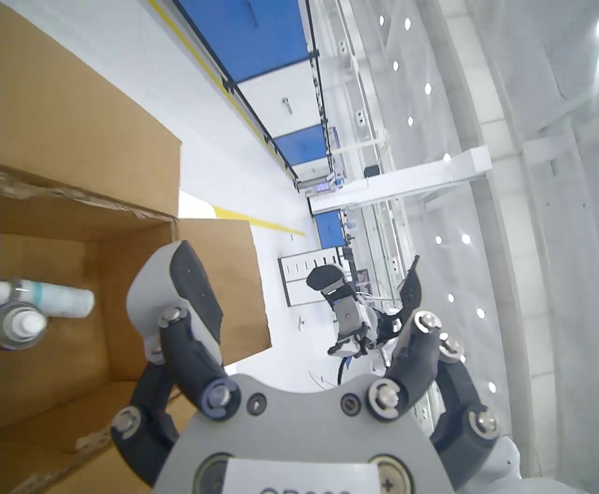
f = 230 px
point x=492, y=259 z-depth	443 cm
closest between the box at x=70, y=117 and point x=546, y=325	The box at x=70, y=117
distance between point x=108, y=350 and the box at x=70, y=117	32 cm
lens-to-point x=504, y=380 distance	463 cm
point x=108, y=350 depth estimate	32 cm
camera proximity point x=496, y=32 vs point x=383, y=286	Point x=496, y=32
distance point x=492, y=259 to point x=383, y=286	272 cm
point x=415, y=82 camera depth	488 cm
